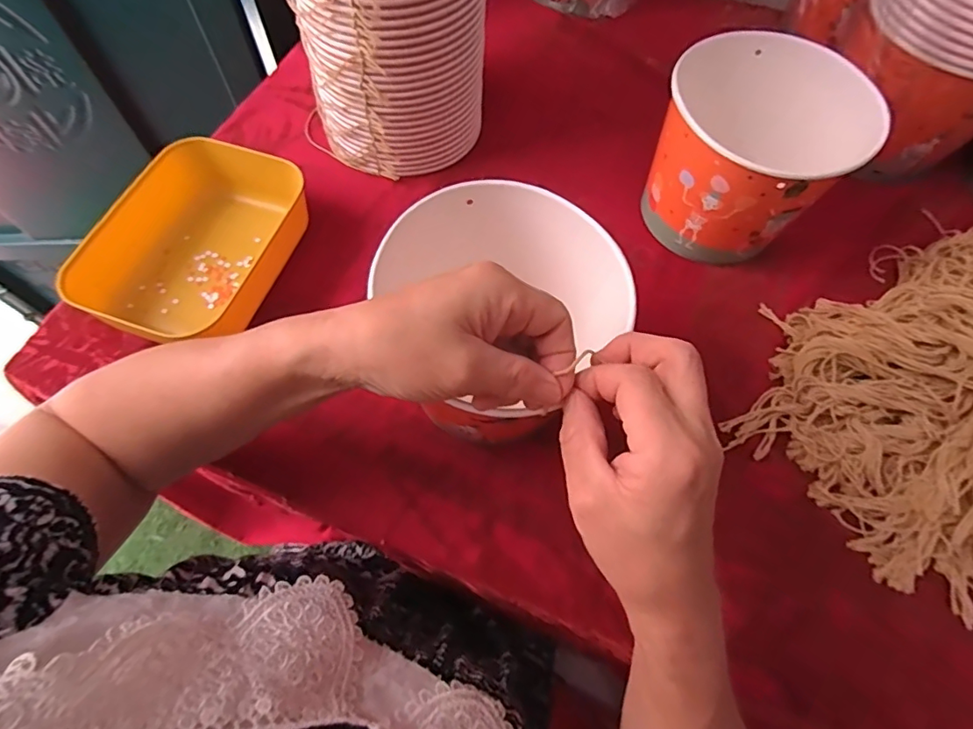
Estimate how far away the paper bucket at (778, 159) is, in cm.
45.6
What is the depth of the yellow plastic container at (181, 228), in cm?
44.8
